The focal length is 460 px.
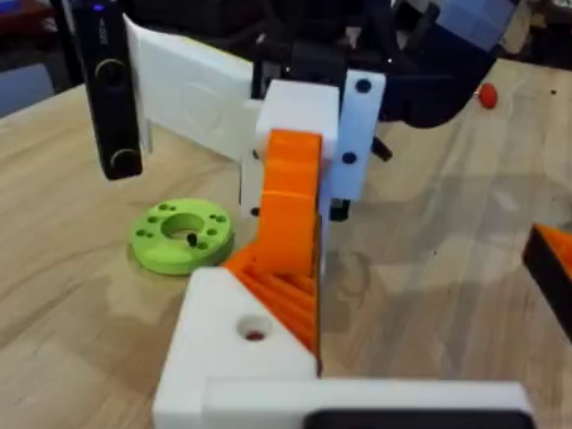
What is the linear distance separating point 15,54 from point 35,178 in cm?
289.8

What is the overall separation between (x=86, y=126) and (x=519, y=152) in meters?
0.559

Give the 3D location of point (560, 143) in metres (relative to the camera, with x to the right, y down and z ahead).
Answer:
(0.371, -0.097, 0.602)

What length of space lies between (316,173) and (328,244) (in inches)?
10.57

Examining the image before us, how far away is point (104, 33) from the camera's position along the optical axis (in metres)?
0.281

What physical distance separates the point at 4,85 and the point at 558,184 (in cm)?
145.4

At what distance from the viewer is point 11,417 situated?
11.69 inches

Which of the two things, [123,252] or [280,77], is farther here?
[123,252]

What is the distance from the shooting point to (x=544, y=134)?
621mm

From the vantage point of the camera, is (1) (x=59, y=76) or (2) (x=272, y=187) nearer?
(2) (x=272, y=187)

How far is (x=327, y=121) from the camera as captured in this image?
186 mm

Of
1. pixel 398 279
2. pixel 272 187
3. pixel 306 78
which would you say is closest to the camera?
pixel 272 187

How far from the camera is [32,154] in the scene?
21.62 inches

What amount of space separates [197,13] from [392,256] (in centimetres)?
50.0

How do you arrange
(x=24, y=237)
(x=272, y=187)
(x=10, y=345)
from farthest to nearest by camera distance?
1. (x=24, y=237)
2. (x=10, y=345)
3. (x=272, y=187)

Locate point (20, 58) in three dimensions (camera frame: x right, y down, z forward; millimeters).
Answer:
(-1566, -924, 2830)

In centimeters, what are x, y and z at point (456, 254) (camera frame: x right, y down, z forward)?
(16.0, 3.7, 42.1)

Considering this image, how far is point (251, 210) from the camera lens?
0.864 ft

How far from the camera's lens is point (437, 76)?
0.310 meters

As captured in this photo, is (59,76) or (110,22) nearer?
(110,22)

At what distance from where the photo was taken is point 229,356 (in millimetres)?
144

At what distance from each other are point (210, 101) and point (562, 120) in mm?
600

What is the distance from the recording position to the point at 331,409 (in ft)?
0.384
